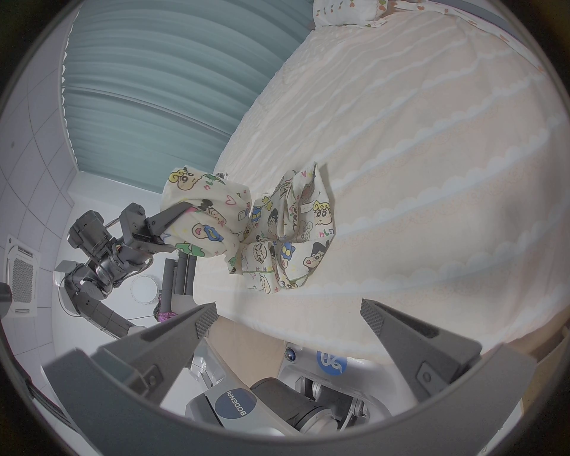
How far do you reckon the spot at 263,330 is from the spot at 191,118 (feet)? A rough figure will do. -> 6 ft.
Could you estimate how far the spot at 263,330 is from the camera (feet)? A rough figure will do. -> 1 ft.
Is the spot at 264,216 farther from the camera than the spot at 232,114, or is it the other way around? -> The spot at 232,114.
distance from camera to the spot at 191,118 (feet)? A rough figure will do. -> 4 ft.
